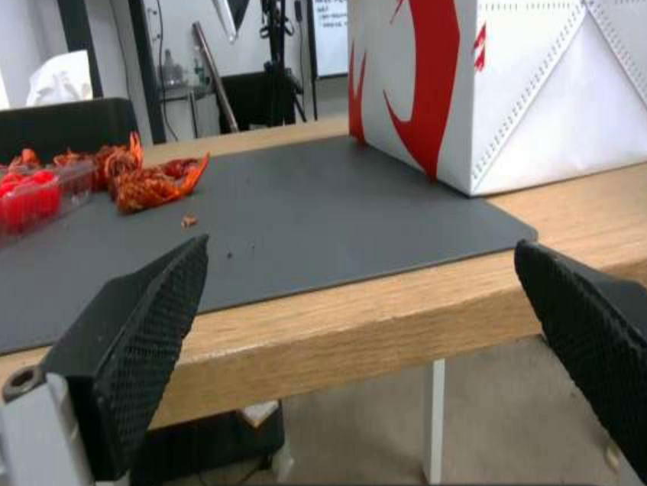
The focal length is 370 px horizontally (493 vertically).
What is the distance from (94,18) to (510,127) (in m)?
1.003

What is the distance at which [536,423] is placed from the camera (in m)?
1.198

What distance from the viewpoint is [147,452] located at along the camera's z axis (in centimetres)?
116.8

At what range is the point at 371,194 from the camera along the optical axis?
0.999ft

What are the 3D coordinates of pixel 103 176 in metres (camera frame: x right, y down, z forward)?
(-0.254, -0.058, 0.429)

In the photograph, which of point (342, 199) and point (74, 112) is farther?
point (74, 112)

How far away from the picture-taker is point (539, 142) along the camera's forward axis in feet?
0.879

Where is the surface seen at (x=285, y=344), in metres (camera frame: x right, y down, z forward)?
(-0.016, 0.032, 0.158)

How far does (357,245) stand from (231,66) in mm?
2781

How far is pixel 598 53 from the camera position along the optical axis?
26.6 cm

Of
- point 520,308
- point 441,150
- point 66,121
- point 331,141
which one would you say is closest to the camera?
point 520,308

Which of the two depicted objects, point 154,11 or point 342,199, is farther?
point 154,11

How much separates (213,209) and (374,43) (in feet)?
0.649

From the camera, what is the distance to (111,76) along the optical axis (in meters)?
0.968

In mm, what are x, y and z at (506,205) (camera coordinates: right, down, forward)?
(125, -19, 251)

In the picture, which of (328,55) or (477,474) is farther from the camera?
(328,55)

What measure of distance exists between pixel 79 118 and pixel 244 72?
2.270 meters

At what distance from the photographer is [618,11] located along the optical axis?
26.4 cm

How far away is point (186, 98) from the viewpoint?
1.830 metres

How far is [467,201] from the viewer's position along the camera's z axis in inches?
10.33

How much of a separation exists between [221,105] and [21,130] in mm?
2147

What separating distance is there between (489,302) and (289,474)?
3.671 ft

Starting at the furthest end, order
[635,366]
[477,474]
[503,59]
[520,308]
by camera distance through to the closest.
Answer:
[477,474] > [503,59] > [520,308] > [635,366]
